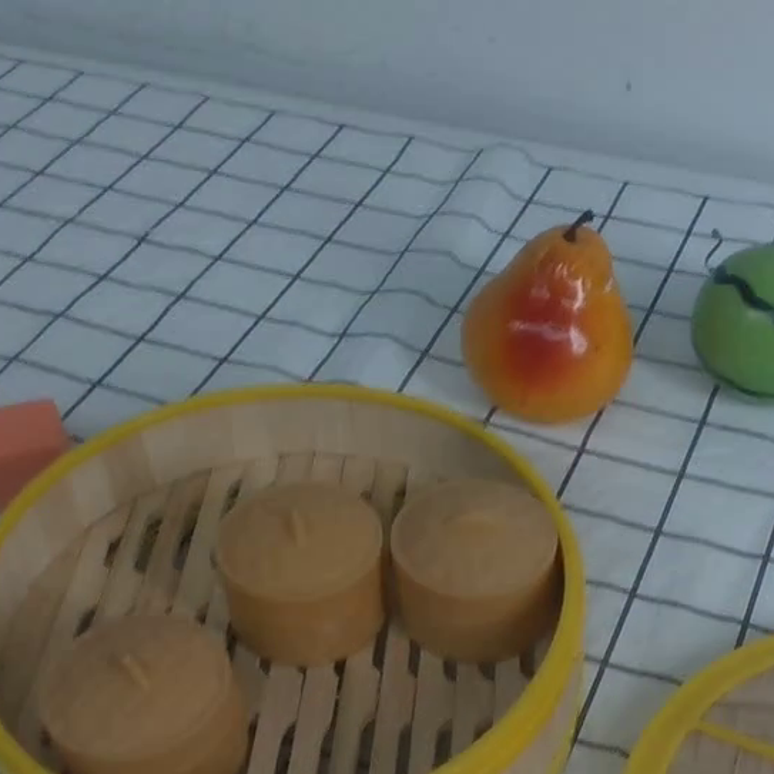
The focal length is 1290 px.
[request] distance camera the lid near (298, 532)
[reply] 47.5 cm.
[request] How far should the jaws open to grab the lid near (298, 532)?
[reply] 6.0 cm.
